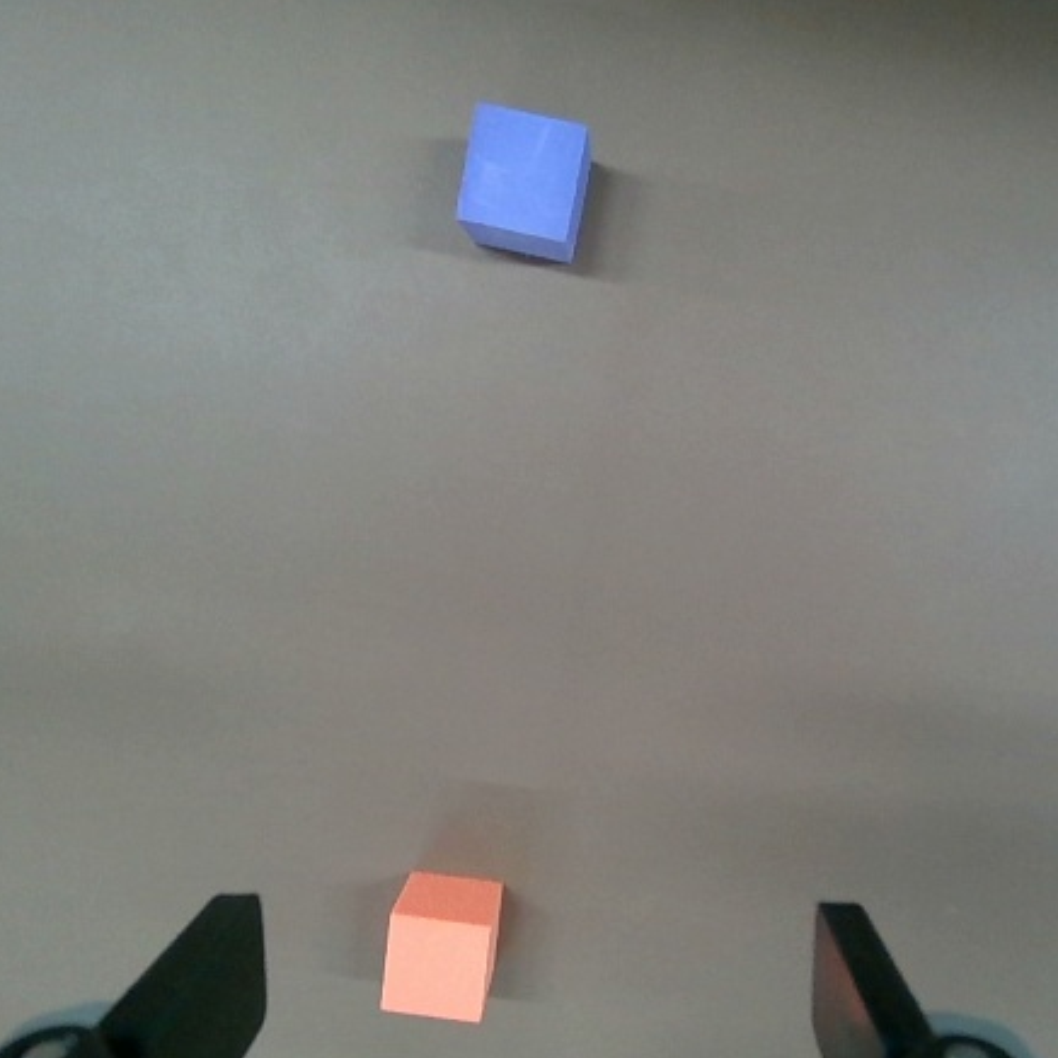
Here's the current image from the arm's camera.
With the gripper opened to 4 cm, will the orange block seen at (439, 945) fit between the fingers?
No.

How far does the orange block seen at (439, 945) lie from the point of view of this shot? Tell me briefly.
Close to 55.6 cm.

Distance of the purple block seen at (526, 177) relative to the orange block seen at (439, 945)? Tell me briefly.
Around 43.8 cm, point to point.

